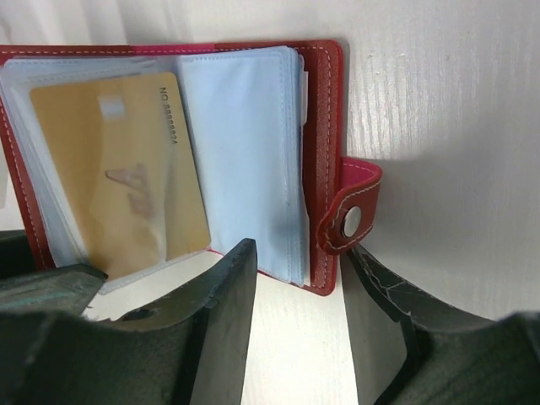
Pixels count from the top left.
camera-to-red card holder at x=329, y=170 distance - 5.5 inches
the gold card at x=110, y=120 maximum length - 3.2 inches
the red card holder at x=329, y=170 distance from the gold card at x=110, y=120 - 3.5 inches
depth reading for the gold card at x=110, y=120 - 5.7 inches
